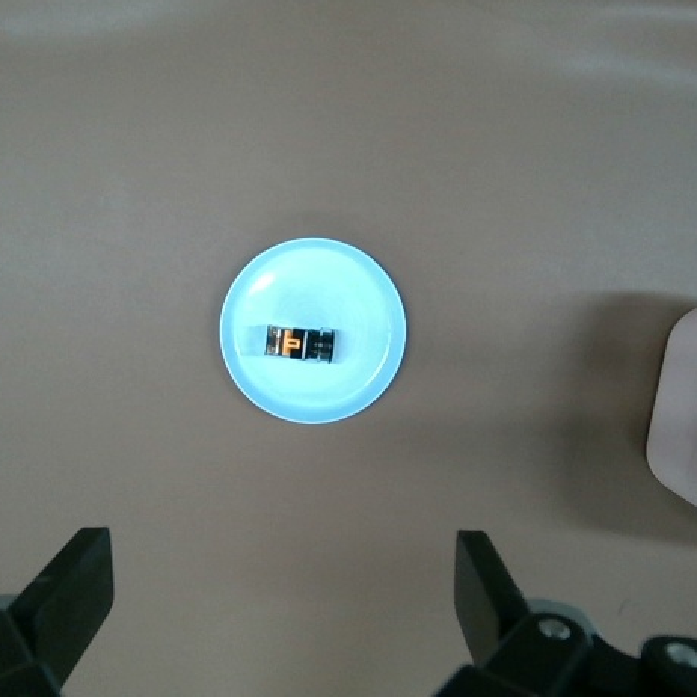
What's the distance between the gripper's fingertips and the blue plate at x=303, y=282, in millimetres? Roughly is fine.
449 mm
